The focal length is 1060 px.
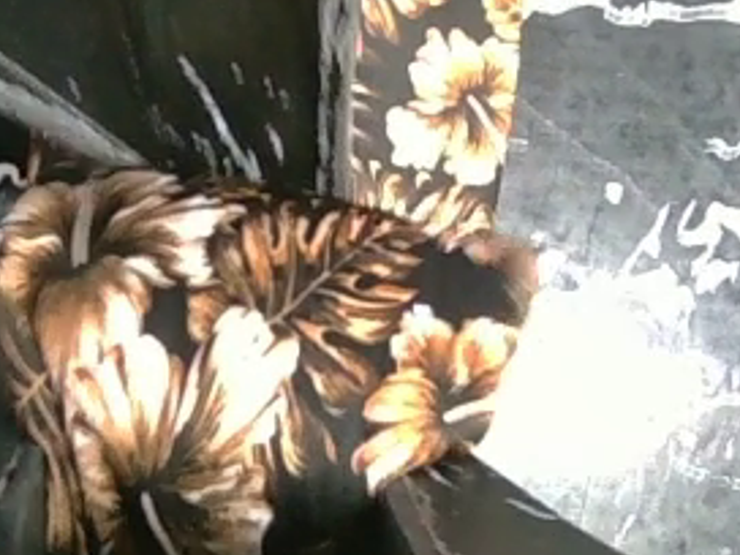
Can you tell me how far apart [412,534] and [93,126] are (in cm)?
6.5

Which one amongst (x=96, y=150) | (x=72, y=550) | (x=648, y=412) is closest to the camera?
(x=72, y=550)

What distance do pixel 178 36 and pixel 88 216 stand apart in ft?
0.07

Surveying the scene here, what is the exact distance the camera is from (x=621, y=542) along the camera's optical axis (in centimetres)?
16.7

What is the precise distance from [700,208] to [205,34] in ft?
0.32

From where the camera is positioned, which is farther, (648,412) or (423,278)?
(648,412)

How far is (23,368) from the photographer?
10.2cm

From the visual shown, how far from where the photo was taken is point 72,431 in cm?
10.0

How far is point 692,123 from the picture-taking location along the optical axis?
0.589 feet

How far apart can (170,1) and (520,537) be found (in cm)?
6.4

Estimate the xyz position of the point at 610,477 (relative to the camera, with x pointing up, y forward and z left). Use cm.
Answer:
(-3.0, 16.8, -3.6)

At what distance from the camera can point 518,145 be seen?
0.565 ft

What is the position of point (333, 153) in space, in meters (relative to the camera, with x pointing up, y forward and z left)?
(0.015, 0.129, 0.005)

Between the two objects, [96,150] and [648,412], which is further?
[648,412]

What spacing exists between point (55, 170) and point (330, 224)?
3.7 centimetres

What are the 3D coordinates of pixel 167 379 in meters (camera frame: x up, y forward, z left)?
(-0.010, 0.099, 0.019)

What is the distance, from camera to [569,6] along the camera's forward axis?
7.00 inches

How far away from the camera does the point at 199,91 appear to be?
0.395ft

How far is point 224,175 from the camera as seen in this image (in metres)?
0.13

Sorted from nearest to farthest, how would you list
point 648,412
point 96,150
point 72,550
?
1. point 72,550
2. point 96,150
3. point 648,412

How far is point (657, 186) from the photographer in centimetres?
17.6

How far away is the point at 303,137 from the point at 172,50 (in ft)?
0.07
